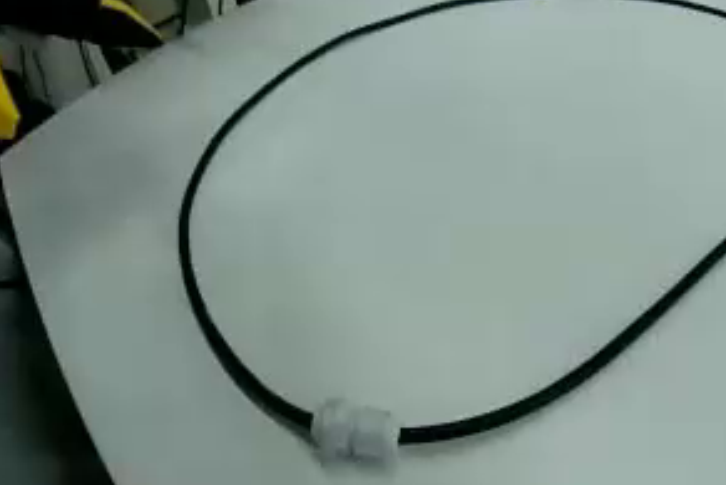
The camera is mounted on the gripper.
### the gland how wide
In millimeters, please.
33 mm

